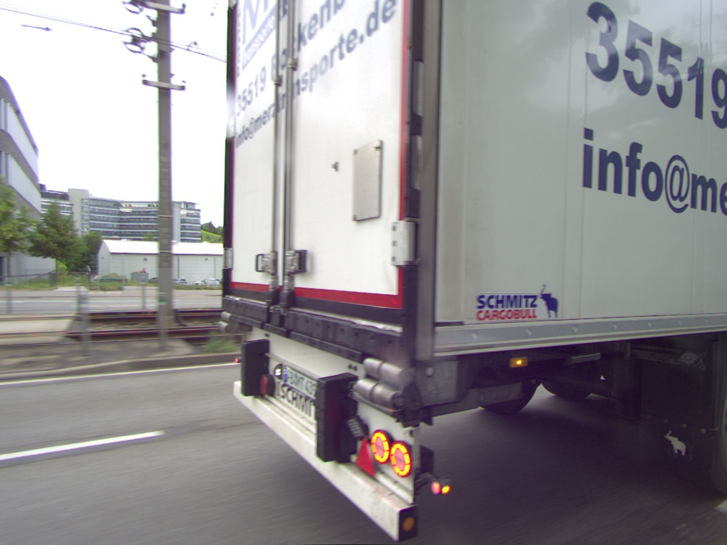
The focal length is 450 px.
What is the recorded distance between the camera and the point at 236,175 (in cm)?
128

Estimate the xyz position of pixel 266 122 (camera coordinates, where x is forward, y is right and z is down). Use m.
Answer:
(1.29, -0.28, -0.42)

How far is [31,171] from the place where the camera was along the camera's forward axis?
154 ft

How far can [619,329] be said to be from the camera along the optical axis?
87.1 inches

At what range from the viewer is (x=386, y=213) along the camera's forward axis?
140 cm

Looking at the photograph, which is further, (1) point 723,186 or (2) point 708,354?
(2) point 708,354

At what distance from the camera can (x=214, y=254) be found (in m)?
1.05

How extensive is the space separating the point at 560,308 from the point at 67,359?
7374mm

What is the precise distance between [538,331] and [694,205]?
159 cm

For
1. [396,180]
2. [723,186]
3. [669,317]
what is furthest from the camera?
[723,186]

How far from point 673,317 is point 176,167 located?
266 cm

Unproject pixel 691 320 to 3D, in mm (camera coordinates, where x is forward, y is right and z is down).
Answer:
(2654, 1916, 272)

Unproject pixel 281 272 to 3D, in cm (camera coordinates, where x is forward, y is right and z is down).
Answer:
(127, -24, 0)

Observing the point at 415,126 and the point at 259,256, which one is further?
the point at 415,126

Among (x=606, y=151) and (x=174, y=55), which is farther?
(x=606, y=151)

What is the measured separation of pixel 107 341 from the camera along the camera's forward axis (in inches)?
312

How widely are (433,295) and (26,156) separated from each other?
54.3 meters

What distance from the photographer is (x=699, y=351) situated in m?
3.05

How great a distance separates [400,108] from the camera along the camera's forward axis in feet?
5.03

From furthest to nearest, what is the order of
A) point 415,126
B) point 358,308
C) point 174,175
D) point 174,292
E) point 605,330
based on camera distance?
point 605,330 → point 415,126 → point 358,308 → point 174,292 → point 174,175

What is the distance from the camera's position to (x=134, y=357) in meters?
7.03

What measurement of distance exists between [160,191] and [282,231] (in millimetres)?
418

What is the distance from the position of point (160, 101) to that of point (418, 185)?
2.71ft
